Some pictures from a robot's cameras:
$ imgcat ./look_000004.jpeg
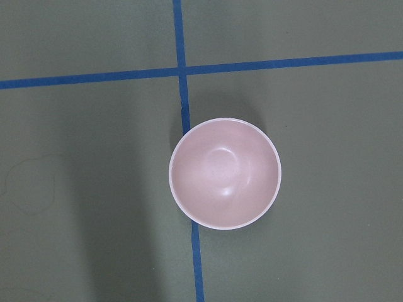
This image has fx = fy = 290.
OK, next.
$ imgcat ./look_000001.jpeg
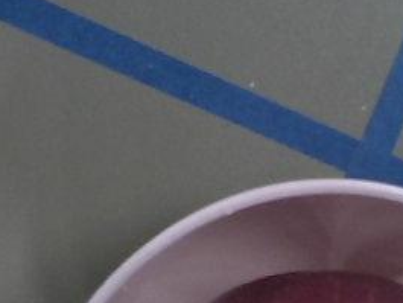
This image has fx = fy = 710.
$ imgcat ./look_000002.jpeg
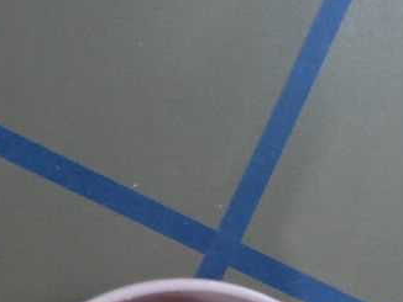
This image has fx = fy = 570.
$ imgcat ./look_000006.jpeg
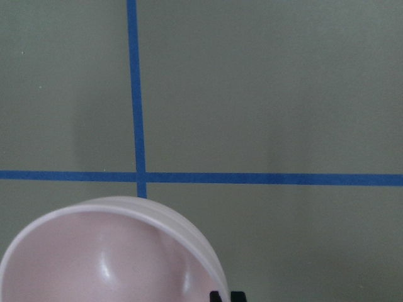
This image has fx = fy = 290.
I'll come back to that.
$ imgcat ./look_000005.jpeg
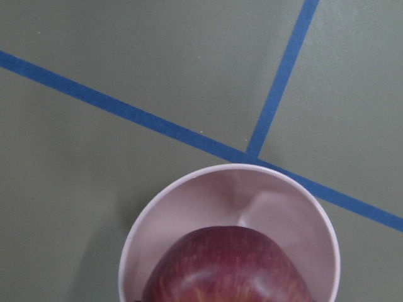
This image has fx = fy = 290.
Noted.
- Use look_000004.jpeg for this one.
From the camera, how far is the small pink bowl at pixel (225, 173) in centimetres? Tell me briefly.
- The camera is 36.5 cm from the small pink bowl at pixel (225, 173).
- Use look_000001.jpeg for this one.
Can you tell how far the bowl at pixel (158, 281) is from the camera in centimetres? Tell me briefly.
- Somewhere near 17.7 cm.
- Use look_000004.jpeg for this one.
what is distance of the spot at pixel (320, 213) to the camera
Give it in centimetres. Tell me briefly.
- 38.2 cm from the camera.
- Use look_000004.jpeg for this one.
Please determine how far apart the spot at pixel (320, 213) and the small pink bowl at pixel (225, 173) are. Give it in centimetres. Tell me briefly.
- They're about 13.8 cm apart.
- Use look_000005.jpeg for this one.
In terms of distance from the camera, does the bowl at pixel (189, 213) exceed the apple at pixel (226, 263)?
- yes
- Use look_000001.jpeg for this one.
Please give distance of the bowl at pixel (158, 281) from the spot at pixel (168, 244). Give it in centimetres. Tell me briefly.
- It comes to 1.6 cm.
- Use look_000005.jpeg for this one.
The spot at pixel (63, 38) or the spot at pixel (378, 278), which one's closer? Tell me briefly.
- Pretty sure it's the spot at pixel (63, 38).
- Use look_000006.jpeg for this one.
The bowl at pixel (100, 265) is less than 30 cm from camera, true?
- yes
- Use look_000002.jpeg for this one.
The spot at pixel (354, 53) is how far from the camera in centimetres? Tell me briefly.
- Estimated at 22.6 cm.
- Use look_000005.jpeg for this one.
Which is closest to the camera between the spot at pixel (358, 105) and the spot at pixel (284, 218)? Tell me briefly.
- The closer one is the spot at pixel (284, 218).
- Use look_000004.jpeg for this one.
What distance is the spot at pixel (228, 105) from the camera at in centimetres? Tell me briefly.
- Estimated at 36.9 cm.
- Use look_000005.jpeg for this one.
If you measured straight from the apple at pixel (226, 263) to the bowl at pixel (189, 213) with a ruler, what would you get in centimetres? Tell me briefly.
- 6.6 cm or so.
